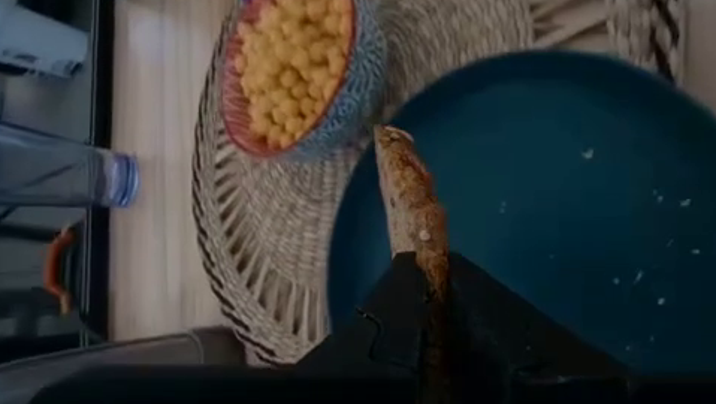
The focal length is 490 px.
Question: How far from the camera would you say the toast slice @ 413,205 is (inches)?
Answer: 4.3 in.

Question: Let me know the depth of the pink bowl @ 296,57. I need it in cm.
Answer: 26.5 cm.

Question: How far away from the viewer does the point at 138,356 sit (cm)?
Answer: 33.9 cm.

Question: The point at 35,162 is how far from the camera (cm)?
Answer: 47.1 cm.

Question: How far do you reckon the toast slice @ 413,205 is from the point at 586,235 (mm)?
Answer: 123 mm.

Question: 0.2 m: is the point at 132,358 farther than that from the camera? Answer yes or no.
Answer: Yes.

